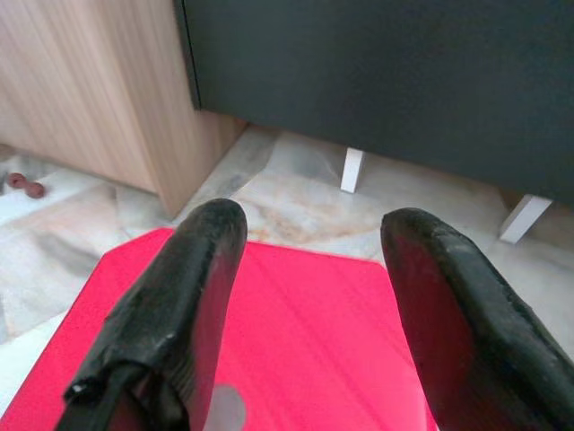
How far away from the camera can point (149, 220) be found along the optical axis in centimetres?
81.0

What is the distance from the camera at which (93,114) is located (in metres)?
0.677

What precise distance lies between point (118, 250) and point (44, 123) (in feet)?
2.145

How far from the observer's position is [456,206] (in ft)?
2.759

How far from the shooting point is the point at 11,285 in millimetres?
714

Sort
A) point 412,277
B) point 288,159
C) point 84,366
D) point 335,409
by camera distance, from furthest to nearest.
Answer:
1. point 288,159
2. point 335,409
3. point 412,277
4. point 84,366

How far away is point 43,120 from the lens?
0.761m

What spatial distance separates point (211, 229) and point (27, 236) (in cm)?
90.0

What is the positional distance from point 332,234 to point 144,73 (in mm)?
481

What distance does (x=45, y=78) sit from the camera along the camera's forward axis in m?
0.653

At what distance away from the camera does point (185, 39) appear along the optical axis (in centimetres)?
66.5

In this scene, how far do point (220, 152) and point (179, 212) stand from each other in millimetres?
219

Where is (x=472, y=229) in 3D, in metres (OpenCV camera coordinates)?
(0.418, 0.046, 0.805)

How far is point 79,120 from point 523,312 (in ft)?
2.666

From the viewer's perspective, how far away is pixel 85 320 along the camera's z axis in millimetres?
244

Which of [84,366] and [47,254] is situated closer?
[84,366]

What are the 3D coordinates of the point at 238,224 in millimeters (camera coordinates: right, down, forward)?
(-12, 4, 92)

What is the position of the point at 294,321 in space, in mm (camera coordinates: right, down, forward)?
(6, 75, 240)

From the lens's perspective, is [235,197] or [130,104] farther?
[235,197]

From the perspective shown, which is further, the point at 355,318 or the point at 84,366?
the point at 355,318

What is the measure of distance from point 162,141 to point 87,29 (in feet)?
0.774

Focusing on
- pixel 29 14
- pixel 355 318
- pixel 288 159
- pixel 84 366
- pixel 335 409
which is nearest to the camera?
pixel 84 366

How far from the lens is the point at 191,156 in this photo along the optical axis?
33.05 inches
